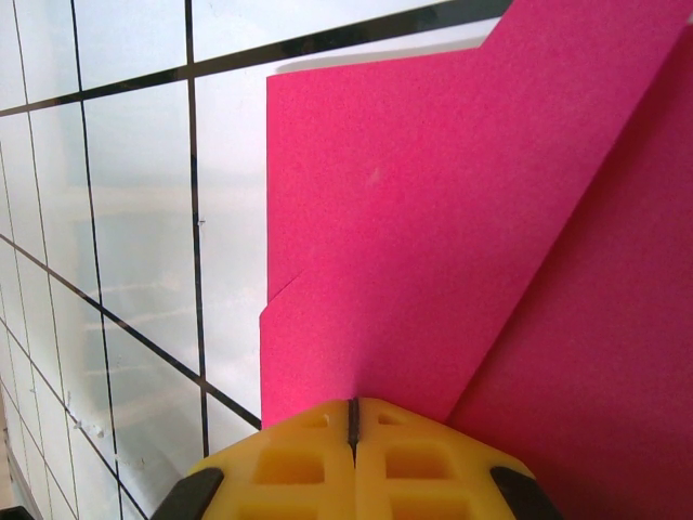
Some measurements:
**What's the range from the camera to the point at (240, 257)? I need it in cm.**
11.9 centimeters

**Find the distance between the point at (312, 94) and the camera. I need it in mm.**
90 millimeters

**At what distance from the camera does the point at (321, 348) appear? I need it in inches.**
4.0 inches

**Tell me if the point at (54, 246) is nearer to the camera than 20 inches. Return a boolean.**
True

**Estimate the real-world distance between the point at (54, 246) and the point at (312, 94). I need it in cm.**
23.9 centimeters

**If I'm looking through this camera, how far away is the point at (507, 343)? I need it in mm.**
69 millimeters

